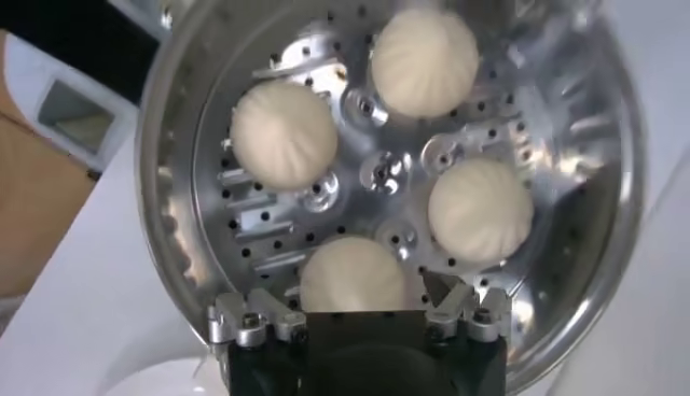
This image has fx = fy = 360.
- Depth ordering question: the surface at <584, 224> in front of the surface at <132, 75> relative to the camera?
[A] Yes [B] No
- [A] Yes
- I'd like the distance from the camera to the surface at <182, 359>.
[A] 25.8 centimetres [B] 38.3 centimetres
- [B] 38.3 centimetres
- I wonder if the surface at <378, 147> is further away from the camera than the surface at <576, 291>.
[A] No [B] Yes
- [B] Yes
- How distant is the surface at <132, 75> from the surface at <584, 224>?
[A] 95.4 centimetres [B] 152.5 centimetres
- [A] 95.4 centimetres
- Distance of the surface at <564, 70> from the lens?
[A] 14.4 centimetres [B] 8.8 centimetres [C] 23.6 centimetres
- [C] 23.6 centimetres
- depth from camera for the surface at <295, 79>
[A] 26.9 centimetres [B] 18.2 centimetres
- [A] 26.9 centimetres
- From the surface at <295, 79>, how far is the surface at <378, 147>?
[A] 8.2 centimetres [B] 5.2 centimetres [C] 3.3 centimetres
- [A] 8.2 centimetres
